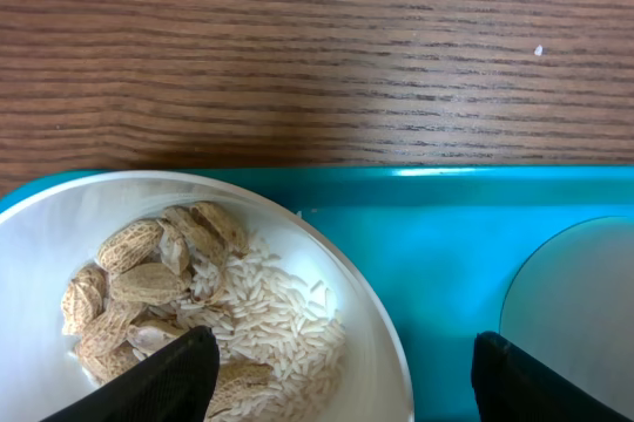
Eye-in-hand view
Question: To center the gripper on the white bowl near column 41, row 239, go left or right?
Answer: Left.

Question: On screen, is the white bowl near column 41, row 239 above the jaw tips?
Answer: Yes.

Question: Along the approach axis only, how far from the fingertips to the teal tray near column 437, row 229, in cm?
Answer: 4.4 cm.

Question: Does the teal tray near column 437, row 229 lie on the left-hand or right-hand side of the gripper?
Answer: Right.

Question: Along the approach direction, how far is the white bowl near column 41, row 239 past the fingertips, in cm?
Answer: 1.4 cm.

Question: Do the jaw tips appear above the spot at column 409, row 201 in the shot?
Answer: No.

